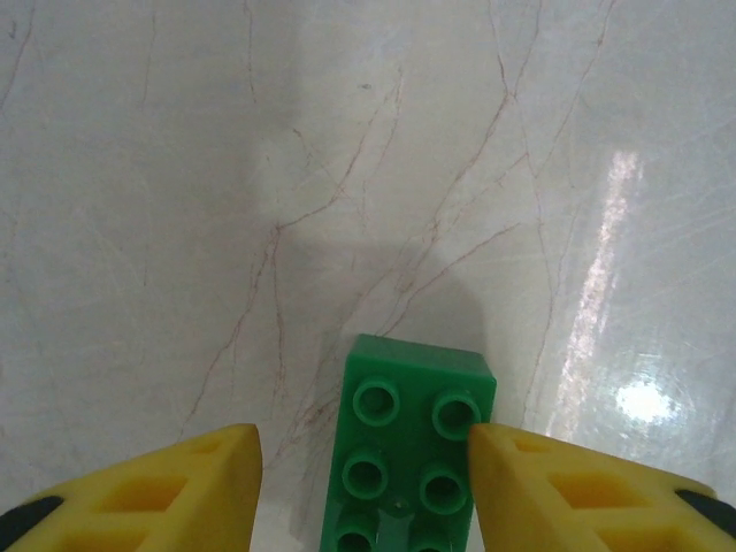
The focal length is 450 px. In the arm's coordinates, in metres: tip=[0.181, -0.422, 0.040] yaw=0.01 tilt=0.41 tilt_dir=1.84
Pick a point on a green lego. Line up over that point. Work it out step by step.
Green lego: at (408, 454)
Going straight down, the gripper lands at: (366, 445)
Gap right in the image ≈ 0.009 m
Gap up in the image ≈ -0.003 m
Image right, in the arm's axes = (cos(yaw), sin(yaw)) = (cos(0.01), sin(0.01)) = (1.000, 0.010)
Image up, in the arm's axes = (-sin(yaw), cos(yaw)) = (-0.010, 1.000)
Move = gap right * image right + gap up * image up = 0.009 * (1.000, 0.010) + (-0.003) * (-0.010, 1.000) = (0.009, -0.003) m
Goal = tip + move = (0.181, -0.422) + (0.009, -0.003) = (0.190, -0.425) m
Distance to move = sqrt(0.009^2 + (-0.003)^2) = 0.009 m
Lined up before the move (within 0.02 m)? 0.009 < 0.02, so yes
